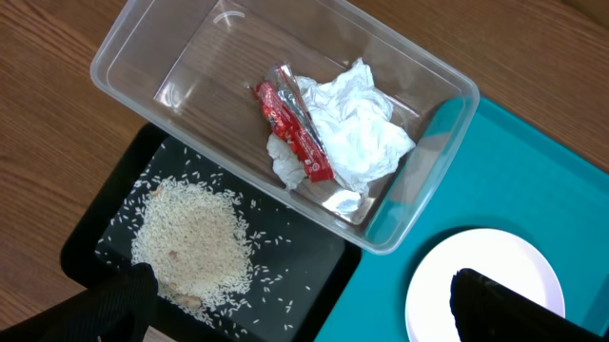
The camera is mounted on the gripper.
Question: How far does the surface at (35, 123) lie from the point of view of this shot? Roughly is fine.
Answer: roughly 355 millimetres

Question: please estimate depth for the surface at (66, 30)
Roughly is fine.
Answer: roughly 363 millimetres

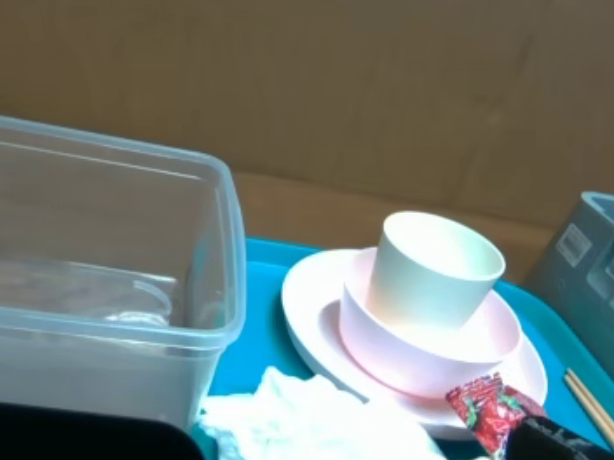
Question: How far does the surface at (368, 4) lie from the point of view of this shot? Roughly is fine.
Answer: roughly 557 millimetres

Question: please estimate depth for the surface at (599, 53)
Roughly is fine.
Answer: roughly 615 millimetres

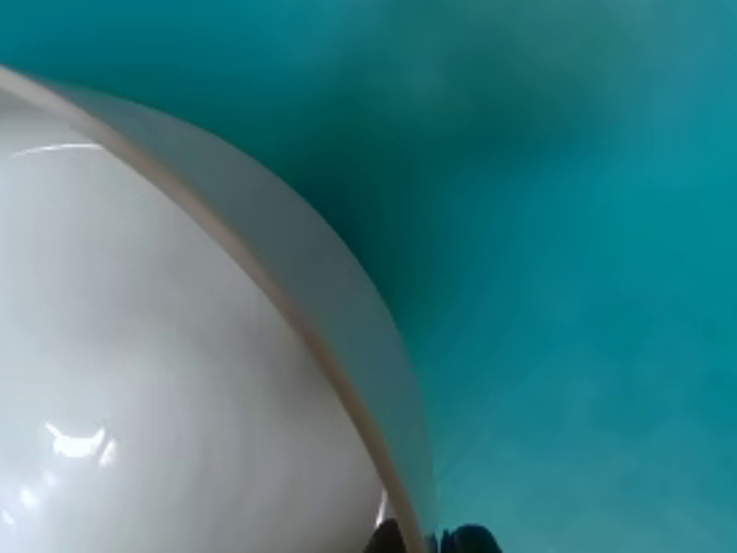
Question: How far does the surface at (444, 49) lie from the point of view of this shot? Roughly is fine.
Answer: roughly 151 millimetres

Question: please estimate depth for the surface at (441, 313)
Roughly is fine.
Answer: roughly 161 millimetres

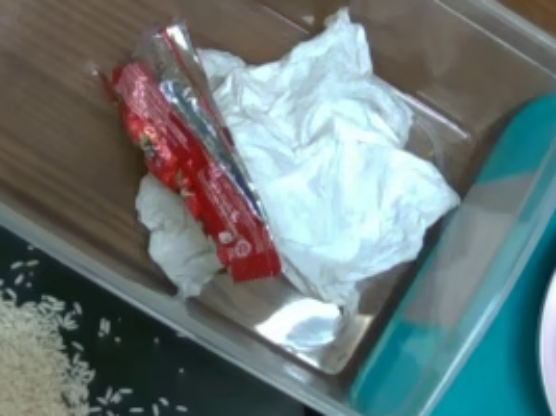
Question: How far does the surface at (446, 175) lie from the point of view of this shot? Roughly is fine.
Answer: roughly 389 millimetres

Question: please estimate depth for the surface at (32, 109)
Roughly is fine.
Answer: roughly 365 millimetres

